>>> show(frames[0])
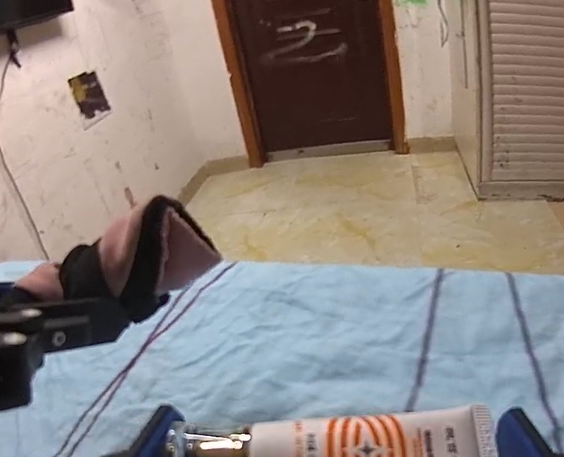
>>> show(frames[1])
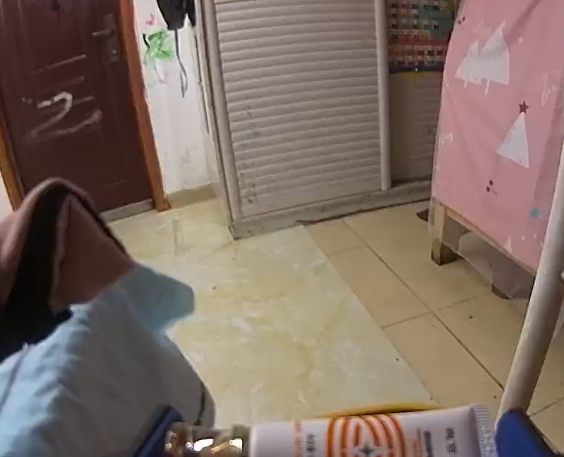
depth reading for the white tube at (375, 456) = 0.3 ft
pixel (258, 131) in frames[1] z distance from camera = 5.9 ft
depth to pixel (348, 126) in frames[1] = 6.2 ft
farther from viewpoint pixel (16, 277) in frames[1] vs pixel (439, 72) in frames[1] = pixel (439, 72) in frames[1]
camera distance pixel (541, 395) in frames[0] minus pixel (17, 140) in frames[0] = -3.5 ft
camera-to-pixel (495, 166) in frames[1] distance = 3.8 ft
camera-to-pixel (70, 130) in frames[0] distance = 4.9 ft
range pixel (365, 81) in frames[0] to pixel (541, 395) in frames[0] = 7.4 ft
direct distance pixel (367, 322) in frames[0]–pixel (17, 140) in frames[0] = 4.6 ft
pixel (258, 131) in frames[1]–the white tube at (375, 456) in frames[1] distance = 5.8 ft
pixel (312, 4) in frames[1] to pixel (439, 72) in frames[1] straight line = 2.3 ft
